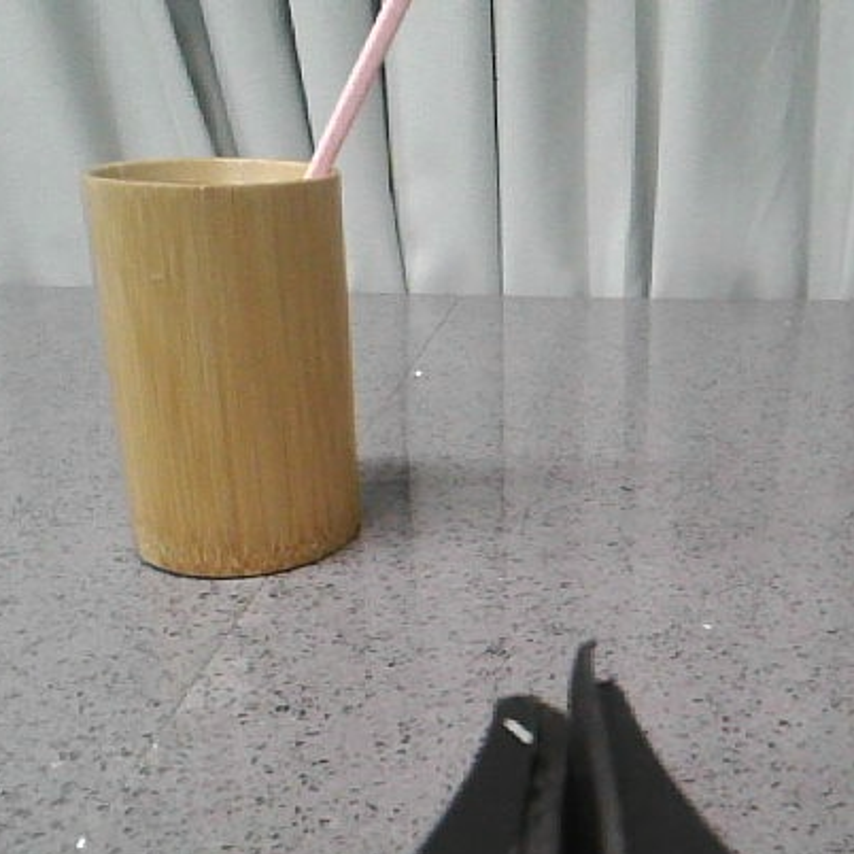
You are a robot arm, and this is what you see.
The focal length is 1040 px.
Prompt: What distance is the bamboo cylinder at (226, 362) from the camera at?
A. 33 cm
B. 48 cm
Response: A

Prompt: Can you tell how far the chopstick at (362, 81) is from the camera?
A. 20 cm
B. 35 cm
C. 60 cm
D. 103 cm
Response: B

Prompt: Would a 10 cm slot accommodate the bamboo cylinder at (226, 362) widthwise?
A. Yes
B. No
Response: A

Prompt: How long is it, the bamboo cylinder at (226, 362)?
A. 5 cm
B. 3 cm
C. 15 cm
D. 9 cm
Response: C

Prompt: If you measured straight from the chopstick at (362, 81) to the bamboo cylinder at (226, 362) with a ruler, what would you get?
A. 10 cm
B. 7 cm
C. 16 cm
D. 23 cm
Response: A

